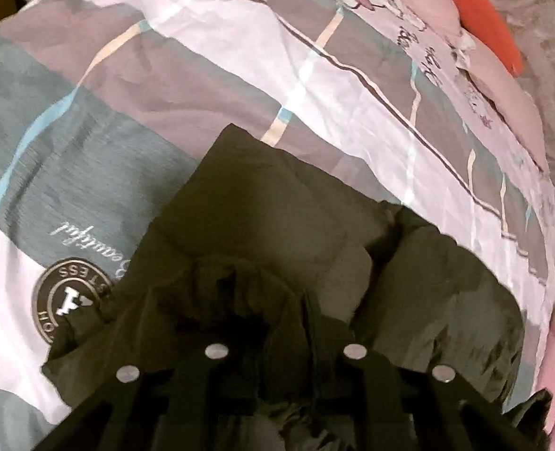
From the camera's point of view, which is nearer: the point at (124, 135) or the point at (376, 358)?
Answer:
That would be the point at (376, 358).
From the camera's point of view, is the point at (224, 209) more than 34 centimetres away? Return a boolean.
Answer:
false
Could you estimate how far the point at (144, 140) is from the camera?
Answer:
The point at (144, 140) sits about 23.9 centimetres away.
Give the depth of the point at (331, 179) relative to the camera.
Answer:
Around 27.0 centimetres.
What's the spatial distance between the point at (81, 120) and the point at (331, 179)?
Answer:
Around 25.0 centimetres, point to point.
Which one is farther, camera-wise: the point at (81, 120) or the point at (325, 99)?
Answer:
The point at (325, 99) is further away.
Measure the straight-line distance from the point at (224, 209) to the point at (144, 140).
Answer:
My estimate is 11.6 centimetres.
